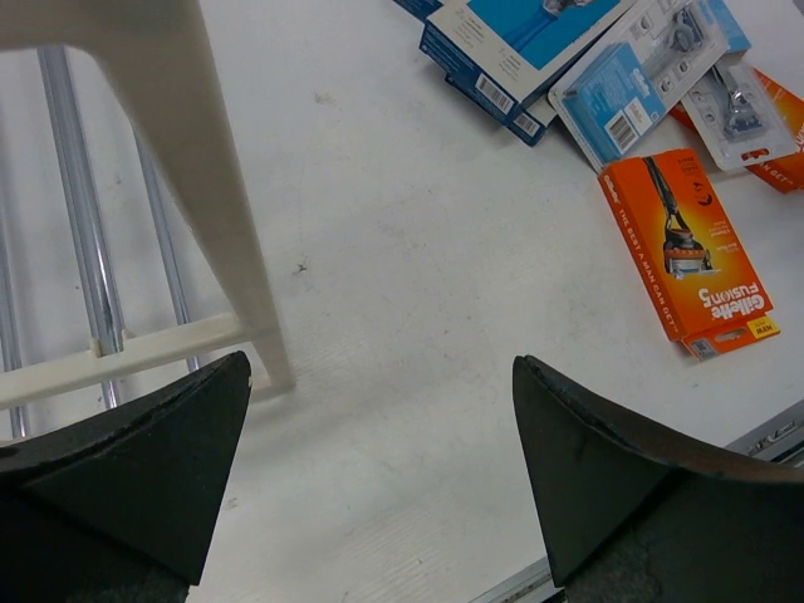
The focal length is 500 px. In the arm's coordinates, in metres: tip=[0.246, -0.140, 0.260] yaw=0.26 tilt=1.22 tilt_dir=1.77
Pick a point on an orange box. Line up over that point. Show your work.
Orange box: pixel (712, 304)
Spot straight below the gripper: (342, 430)
Offset right in the image ~ 0.323 m
Offset up in the image ~ 0.117 m
Image right, in the arm's axes = (cos(yaw), sin(yaw)) = (cos(0.26), sin(0.26)) = (0.966, 0.257)
Image up, in the arm's axes = (-sin(yaw), cos(yaw)) = (-0.257, 0.966)
Move = offset right * image right + offset up * image up = 0.323 * (0.966, 0.257) + 0.117 * (-0.257, 0.966) = (0.282, 0.196) m
Target = tip + move = (0.246, -0.140) + (0.282, 0.196) = (0.528, 0.056) m
Length of the move = sqrt(0.282**2 + 0.196**2) = 0.343 m
Already lined up (within 0.02 m)? 0.343 >= 0.02, so no
